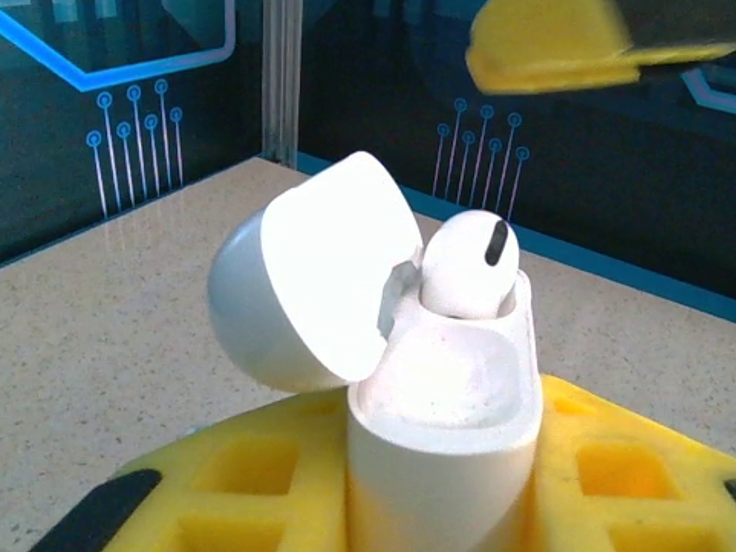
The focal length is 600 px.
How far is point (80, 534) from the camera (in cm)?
5.2
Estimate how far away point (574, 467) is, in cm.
6.1
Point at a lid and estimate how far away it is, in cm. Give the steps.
Position in the image: (300, 276)
Edges: (272, 201), (370, 372)
Apparent span = sqrt((370 - 272)**2 + (372 - 201)**2) = 197 px
Real span ~ 2.1 cm
Distance = focal length * real span / apparent span = 600 * 2.1 / 197 = 6.4 cm
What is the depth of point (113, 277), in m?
0.562
